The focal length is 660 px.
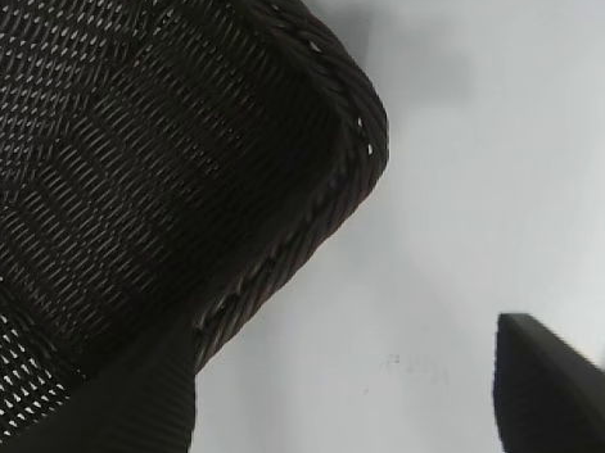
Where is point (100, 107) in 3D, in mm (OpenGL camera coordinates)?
(-110, 65, -364)

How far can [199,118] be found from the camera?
34.6 cm

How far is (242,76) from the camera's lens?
33.7cm

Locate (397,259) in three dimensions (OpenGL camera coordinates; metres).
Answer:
(0.046, -0.016, -0.316)

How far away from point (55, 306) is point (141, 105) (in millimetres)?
124

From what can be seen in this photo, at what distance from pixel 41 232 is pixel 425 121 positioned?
0.733ft

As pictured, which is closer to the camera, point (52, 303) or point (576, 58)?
point (576, 58)

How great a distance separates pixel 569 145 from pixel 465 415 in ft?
0.437

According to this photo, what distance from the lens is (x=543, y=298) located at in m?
0.295

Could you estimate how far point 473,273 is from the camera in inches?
12.01

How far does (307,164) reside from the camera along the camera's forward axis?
0.327m

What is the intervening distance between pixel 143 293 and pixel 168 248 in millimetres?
29

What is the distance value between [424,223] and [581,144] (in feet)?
0.256

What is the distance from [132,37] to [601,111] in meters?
0.237

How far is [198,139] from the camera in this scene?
346 millimetres

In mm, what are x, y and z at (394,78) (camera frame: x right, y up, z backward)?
(44, 71, -312)

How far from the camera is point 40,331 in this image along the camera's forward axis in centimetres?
38.7

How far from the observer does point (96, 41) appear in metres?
0.344

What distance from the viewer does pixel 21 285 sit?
386 millimetres

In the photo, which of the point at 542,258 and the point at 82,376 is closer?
the point at 542,258

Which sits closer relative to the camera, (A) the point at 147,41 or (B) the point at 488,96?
(B) the point at 488,96
